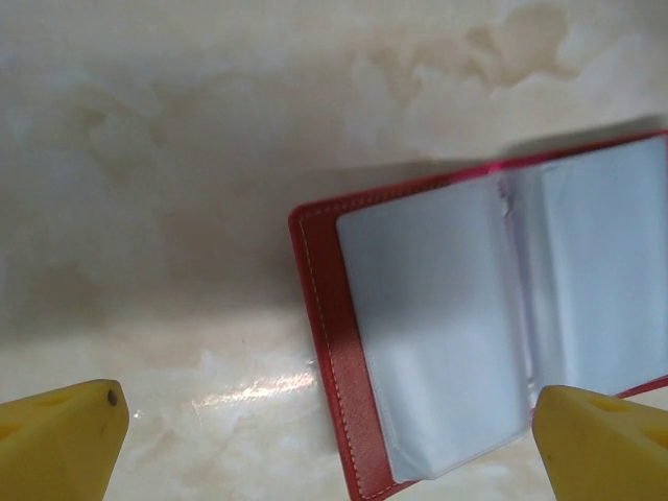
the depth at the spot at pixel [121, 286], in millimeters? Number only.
132
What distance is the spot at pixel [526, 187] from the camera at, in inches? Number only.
5.7
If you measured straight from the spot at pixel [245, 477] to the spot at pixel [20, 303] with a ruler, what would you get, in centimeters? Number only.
9.6
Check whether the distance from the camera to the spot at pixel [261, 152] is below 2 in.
no
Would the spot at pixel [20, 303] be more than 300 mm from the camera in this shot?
no
